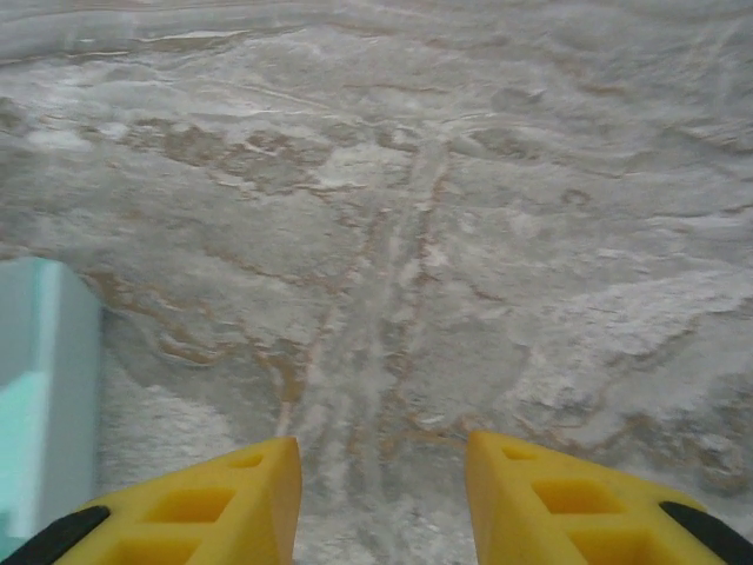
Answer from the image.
the box @ (x=40, y=389) left or right of hand ... left
TCP to the box @ (x=40, y=389) along tool axis ... 5.9 cm
